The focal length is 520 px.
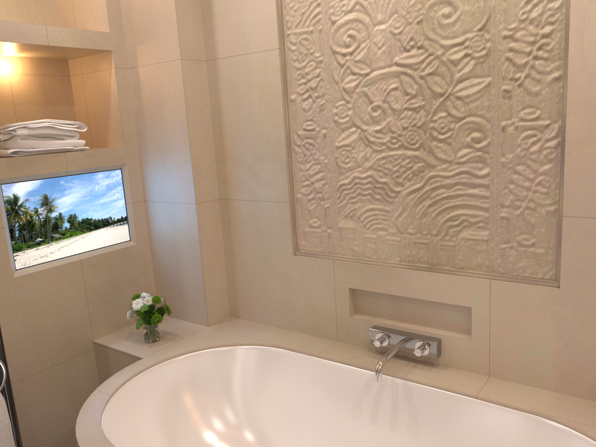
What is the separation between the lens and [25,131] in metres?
2.10

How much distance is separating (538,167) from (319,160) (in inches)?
33.2

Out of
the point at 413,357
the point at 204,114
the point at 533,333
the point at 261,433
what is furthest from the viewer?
the point at 204,114

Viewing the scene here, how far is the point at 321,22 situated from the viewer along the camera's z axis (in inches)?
79.0

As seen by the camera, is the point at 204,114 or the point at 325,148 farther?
the point at 204,114

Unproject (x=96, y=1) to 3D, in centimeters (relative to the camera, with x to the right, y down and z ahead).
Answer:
(-93, -103, 239)

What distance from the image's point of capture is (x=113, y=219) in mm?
2476

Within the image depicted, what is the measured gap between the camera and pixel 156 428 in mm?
2063

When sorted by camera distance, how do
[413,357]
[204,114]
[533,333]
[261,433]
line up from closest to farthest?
[533,333] → [413,357] → [261,433] → [204,114]

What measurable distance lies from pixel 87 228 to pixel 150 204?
0.33 metres

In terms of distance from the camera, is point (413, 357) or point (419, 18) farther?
point (413, 357)

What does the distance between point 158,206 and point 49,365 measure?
33.8 inches

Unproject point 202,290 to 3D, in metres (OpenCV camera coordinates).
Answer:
(-0.46, 0.32, 2.46)

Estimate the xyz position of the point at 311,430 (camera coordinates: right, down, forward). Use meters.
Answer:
(0.05, 0.83, 2.07)

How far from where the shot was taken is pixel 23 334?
2.14 metres

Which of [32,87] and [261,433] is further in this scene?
[32,87]

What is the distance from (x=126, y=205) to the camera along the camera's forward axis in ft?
8.28

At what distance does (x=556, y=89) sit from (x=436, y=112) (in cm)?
38

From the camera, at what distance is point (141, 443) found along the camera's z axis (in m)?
1.97

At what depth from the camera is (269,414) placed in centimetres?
219

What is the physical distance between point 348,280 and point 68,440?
1.47 m

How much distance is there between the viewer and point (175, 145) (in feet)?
7.80

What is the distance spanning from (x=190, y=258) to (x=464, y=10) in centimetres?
157
